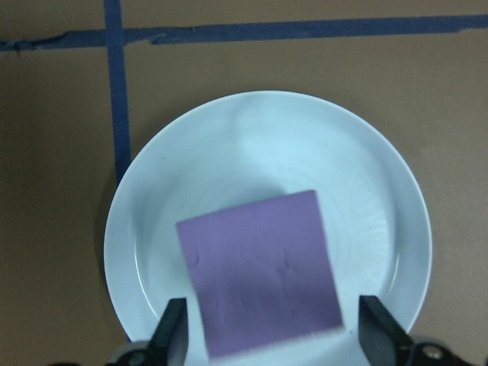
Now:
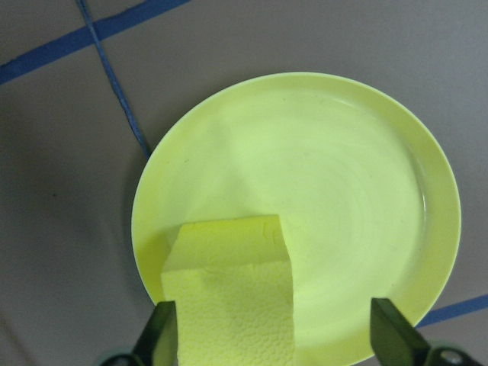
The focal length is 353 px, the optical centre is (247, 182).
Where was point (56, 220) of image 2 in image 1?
out of view
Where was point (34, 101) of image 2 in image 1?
out of view
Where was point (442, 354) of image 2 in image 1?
on the gripper
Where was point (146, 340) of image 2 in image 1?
on the gripper
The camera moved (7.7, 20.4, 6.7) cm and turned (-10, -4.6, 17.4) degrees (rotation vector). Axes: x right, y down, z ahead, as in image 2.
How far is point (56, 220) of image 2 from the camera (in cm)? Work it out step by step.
Same point in image 1: out of view, so can't triangulate
Estimated depth ≈ 23.1 cm
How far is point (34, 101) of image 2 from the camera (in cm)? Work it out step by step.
Same point in image 1: out of view, so can't triangulate
Estimated depth ≈ 21.1 cm
